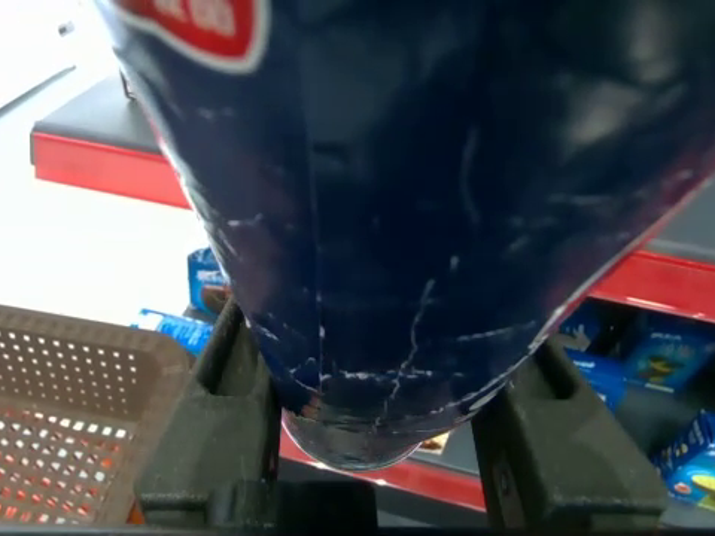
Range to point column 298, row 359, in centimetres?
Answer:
6.6 centimetres.
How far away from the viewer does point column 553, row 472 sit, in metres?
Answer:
0.070 metres.
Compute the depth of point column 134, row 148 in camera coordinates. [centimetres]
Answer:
39.1 centimetres.
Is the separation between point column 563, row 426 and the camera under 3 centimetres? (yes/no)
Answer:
No.
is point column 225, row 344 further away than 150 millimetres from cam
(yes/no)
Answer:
No.
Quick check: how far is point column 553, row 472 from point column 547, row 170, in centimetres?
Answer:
4.9 centimetres.
